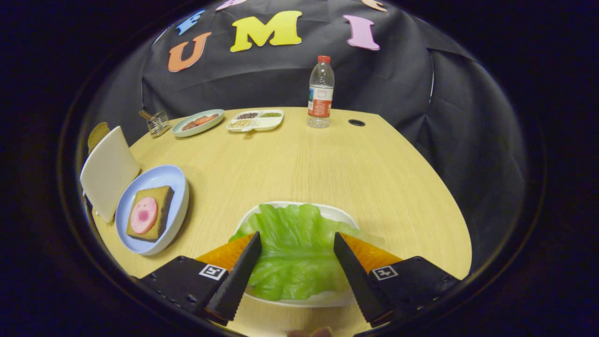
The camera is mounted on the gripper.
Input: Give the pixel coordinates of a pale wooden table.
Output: (327, 164)
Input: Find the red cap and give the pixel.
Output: (324, 59)
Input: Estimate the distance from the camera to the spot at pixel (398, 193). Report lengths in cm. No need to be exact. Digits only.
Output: 22
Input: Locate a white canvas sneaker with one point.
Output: No white canvas sneaker in this image.
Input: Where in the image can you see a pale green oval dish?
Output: (197, 122)
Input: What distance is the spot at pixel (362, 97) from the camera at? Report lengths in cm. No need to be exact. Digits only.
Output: 62
